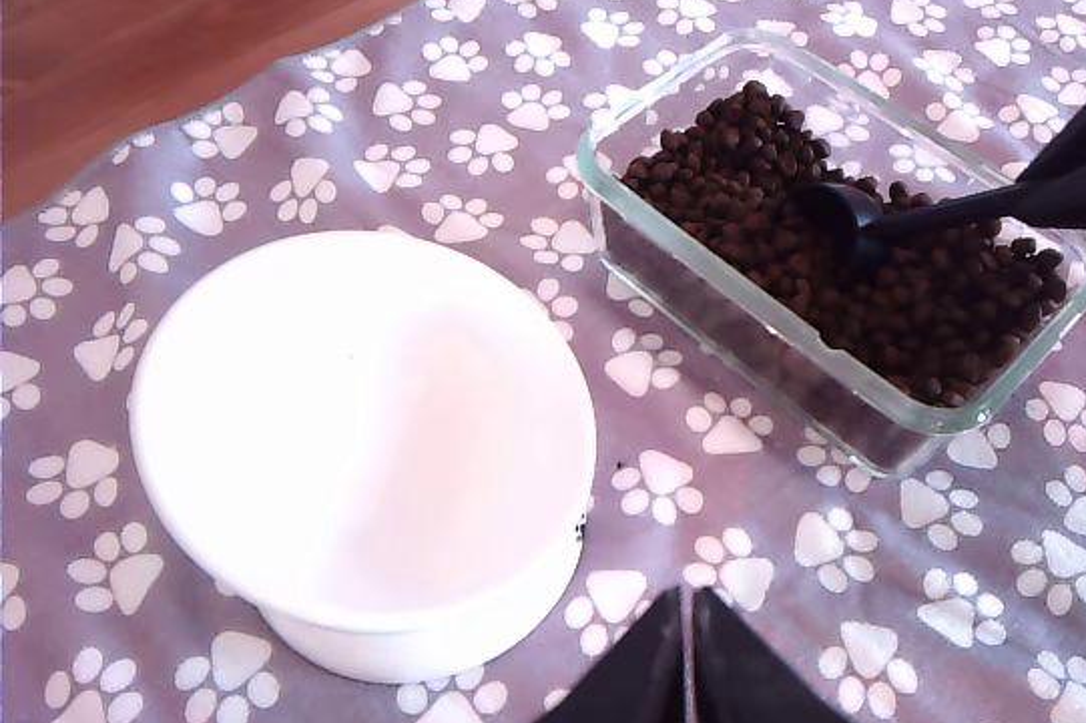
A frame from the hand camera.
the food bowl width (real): 14.9 cm
